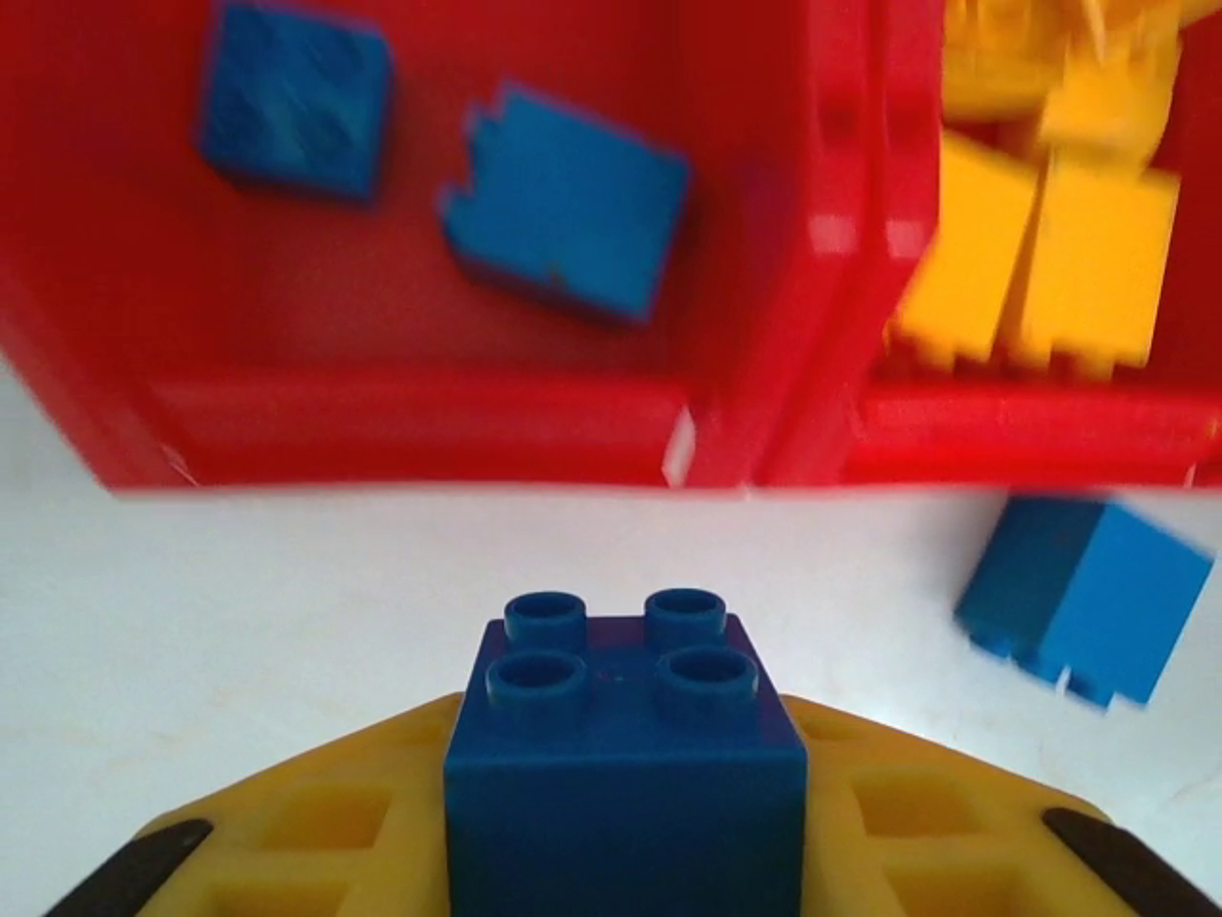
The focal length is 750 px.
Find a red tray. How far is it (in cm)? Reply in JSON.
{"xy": [421, 411], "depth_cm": 13.1}
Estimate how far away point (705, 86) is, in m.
0.156
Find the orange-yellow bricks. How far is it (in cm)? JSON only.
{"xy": [1041, 249], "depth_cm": 15.7}
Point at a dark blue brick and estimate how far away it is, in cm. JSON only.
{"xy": [621, 755], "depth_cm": 6.2}
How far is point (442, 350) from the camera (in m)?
0.170
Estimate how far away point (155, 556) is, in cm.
16.4
